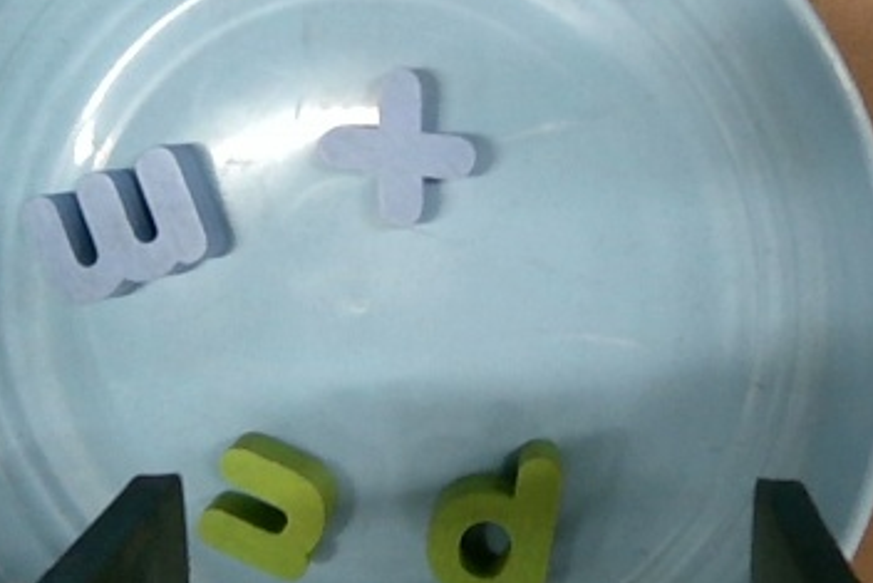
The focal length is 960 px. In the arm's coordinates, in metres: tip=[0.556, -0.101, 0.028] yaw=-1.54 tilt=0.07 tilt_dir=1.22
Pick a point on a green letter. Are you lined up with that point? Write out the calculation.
Green letter: pixel (489, 537)
Where the gripper would land: (484, 478)
Gap right in the picture ≈ 0.001 m
Gap up in the picture ≈ -0.014 m
Picture right, in the arm's axes = (cos(yaw), sin(yaw)) = (cos(-1.54), sin(-1.54)) = (0.031, -1.000)
Picture up, in the arm's axes = (-sin(yaw), cos(yaw)) = (1.000, 0.031)
Move = gap right · picture right + gap up · picture up = 0.001 · (0.031, -1.000) + (-0.014) · (1.000, 0.031) = (-0.014, -0.001) m
New position = tip + move = (0.556, -0.101) + (-0.014, -0.001) = (0.542, -0.102) m
Distance to move = √((-0.014)² + (-0.001)²) = 0.014 m
Lined up (within 0.02 m)? 0.014 < 0.02, so yes
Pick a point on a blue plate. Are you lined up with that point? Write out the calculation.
Blue plate: pixel (655, 284)
Where the gripper would land: (484, 478)
Gap right in the picture ≈ 0.034 m
Gap up in the picture ≈ 0.037 m
Picture right, in the arm's axes = (cos(yaw), sin(yaw)) = (cos(-1.54), sin(-1.54)) = (0.031, -1.000)
Picture up, in the arm's axes = (-sin(yaw), cos(yaw)) = (1.000, 0.031)
Move = gap right · picture right + gap up · picture up = 0.034 · (0.031, -1.000) + 0.037 · (1.000, 0.031) = (0.038, -0.033) m
New position = tip + move = (0.556, -0.101) + (0.038, -0.033) = (0.594, -0.134) m
Distance to move = √(0.038² + (-0.033)²) = 0.050 m
Lined up (within 0.02 m)? 0.050 ≥ 0.02, so no
